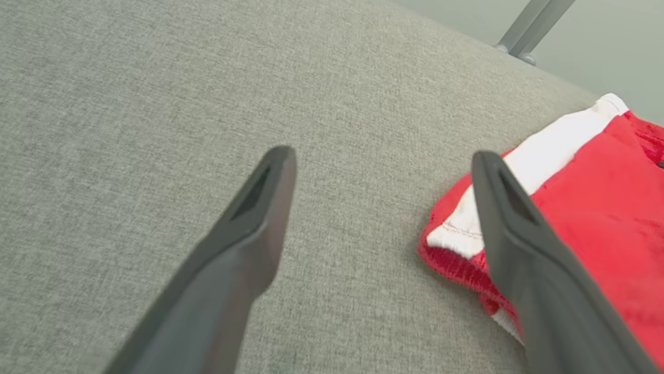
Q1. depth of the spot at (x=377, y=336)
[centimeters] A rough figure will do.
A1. 18cm

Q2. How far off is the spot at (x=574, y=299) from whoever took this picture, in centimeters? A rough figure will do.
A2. 7cm

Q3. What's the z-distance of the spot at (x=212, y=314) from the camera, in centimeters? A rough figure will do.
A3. 7cm

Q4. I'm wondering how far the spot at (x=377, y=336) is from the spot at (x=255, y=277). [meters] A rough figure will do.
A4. 0.11m

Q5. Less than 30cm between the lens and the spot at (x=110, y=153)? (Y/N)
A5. Y

